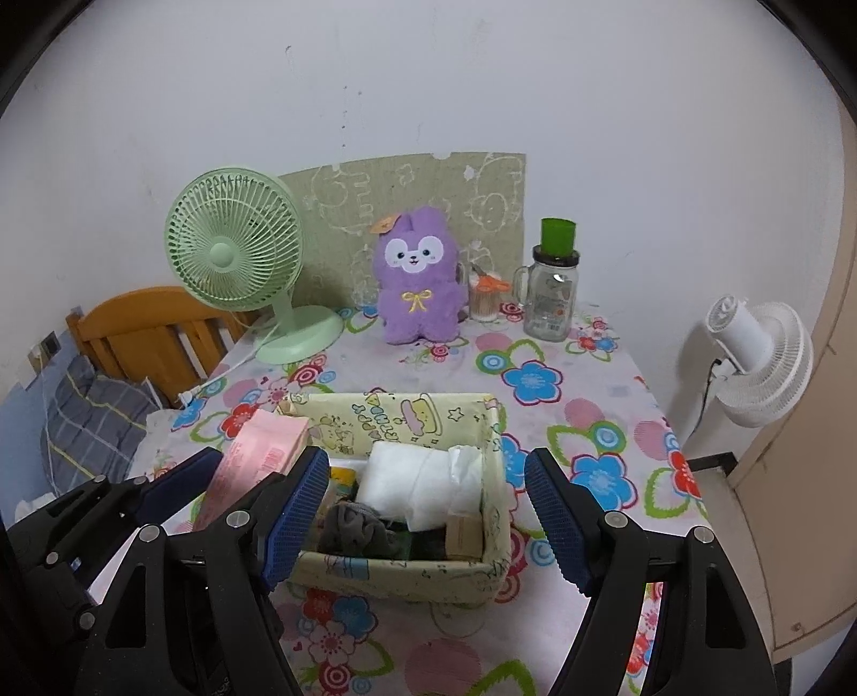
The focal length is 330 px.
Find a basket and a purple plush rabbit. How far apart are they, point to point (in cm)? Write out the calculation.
Basket: pixel (397, 413), depth: about 28.7 cm
Purple plush rabbit: pixel (418, 279), depth: about 47.7 cm
Gap across the image: about 17.1 cm
Depth gap = 47.7 - 28.7 = 19.0 cm
Distance = sqrt(gap across the image^2 + depth gap^2) = sqrt(17.1^2 + 19.0^2) = 25.6 cm
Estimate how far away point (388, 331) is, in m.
0.512
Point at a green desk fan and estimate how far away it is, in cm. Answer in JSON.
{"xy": [236, 252], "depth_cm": 34.9}
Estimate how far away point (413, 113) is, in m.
0.415
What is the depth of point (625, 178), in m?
0.435
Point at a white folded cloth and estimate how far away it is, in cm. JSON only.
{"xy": [423, 482], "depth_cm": 24.5}
